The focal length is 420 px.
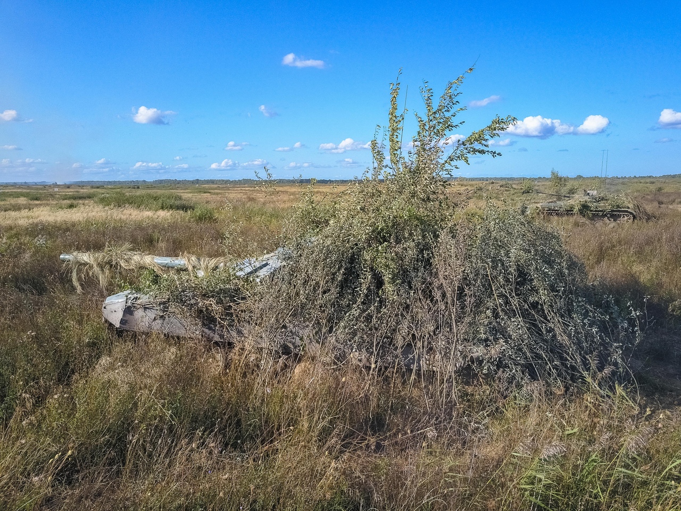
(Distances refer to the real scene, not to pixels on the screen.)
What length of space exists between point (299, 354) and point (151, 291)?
176 cm

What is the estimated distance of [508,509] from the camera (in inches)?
96.6

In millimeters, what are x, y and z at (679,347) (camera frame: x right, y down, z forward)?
(4326, 1172, 5410)

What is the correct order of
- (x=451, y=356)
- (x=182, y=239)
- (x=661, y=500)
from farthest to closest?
(x=182, y=239) > (x=451, y=356) > (x=661, y=500)

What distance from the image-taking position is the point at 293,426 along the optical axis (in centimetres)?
318

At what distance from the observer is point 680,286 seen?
7.23 metres

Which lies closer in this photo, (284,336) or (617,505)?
(617,505)

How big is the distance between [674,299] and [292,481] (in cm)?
708

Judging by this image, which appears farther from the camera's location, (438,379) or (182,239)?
(182,239)

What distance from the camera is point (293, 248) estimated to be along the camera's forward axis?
14.8 ft

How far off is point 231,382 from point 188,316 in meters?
0.94

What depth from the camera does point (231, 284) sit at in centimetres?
438

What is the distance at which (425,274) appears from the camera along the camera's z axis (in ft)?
13.3

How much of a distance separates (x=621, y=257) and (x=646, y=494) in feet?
25.7

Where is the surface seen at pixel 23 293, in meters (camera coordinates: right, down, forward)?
(-4.34, 0.52, 5.80)

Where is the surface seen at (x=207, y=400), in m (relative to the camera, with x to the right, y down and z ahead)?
(-1.06, 1.15, 3.37)

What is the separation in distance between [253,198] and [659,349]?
24.2 metres

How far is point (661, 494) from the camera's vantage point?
97.7 inches

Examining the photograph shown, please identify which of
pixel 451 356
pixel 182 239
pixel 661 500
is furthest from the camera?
pixel 182 239

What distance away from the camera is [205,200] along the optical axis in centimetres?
3856

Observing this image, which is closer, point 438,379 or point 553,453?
point 553,453

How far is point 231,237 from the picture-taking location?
4816 millimetres

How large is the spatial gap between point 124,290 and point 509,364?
180 inches
